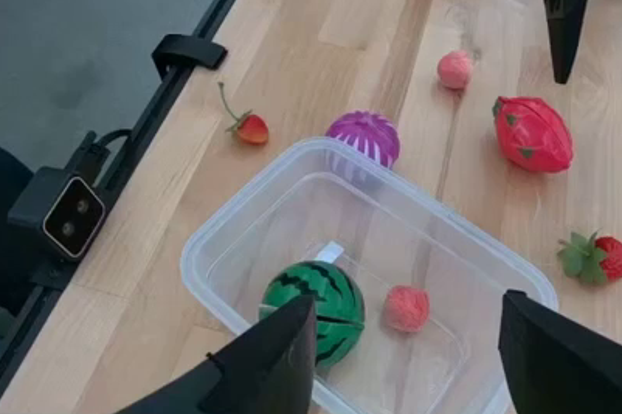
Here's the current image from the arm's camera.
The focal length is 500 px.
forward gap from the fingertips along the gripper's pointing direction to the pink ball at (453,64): 13.4 in.
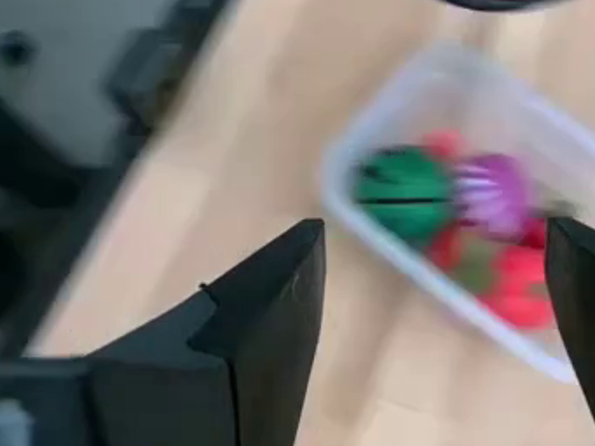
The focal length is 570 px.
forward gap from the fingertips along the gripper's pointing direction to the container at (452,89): 9.2 in.
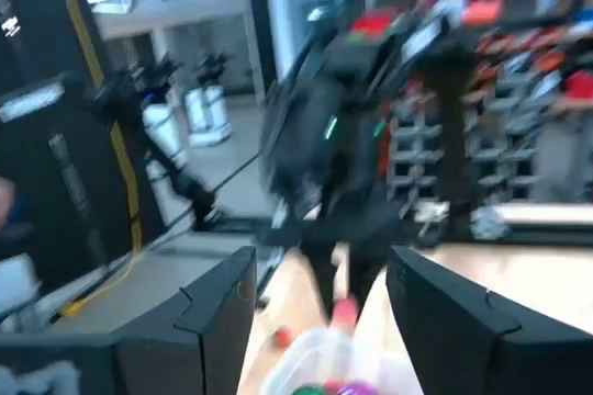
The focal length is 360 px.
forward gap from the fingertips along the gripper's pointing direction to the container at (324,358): 9.9 in.
